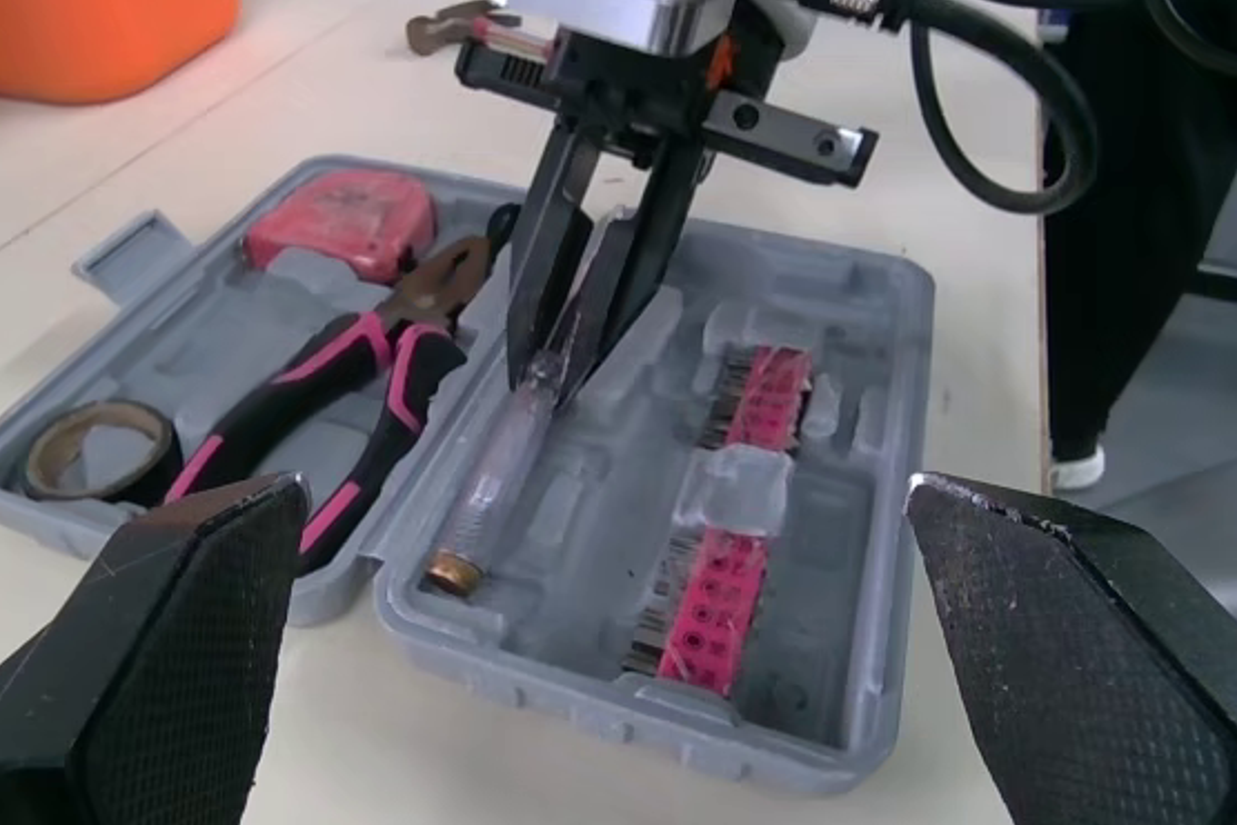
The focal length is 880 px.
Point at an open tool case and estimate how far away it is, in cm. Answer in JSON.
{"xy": [873, 381], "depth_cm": 27.1}
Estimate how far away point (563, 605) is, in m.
0.217
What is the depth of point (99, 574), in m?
0.071
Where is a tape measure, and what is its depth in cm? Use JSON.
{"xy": [341, 227], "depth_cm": 32.2}
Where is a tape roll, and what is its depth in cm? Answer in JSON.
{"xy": [94, 450], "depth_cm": 25.6}
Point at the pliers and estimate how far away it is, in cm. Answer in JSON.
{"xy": [408, 385], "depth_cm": 26.1}
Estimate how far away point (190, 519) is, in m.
0.078
